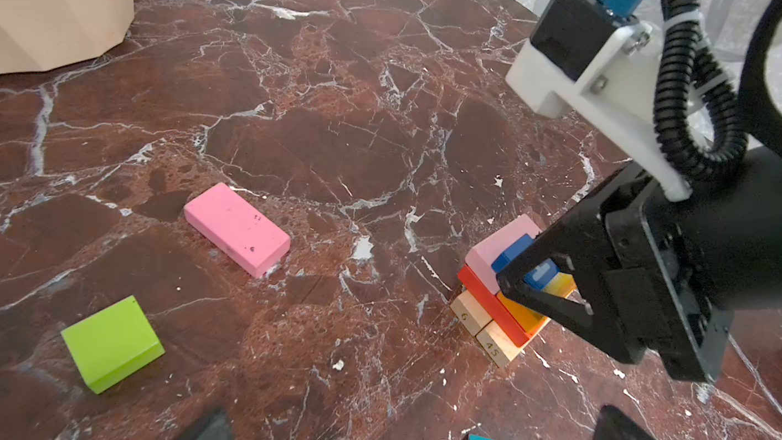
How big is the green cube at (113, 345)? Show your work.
Physical span: about 3.3 cm
Opposite edges: (95, 313), (130, 374)
Apparent span = sqrt((130 - 95)^2 + (374 - 313)^2) = 70 px
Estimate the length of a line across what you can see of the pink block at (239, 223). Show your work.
Physical span: about 3.1 cm
Opposite edges: (220, 248), (253, 208)
Apparent span = sqrt((253 - 220)^2 + (248 - 208)^2) = 52 px
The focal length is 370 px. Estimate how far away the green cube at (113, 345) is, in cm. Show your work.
Distance from the camera = focal length * physical span / apparent span = 370 * 3.3 / 70 = 17.4 cm
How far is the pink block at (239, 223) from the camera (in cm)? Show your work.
Distance from the camera = focal length * physical span / apparent span = 370 * 3.1 / 52 = 22.1 cm
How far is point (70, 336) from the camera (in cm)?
17.5
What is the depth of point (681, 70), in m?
0.13
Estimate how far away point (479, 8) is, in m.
0.60
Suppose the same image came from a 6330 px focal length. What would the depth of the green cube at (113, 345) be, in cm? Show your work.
Distance from the camera = focal length * physical span / apparent span = 6330 * 3.3 / 70 = 298.4 cm
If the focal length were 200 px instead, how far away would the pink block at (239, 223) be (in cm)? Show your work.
Distance from the camera = focal length * physical span / apparent span = 200 * 3.1 / 52 = 11.9 cm
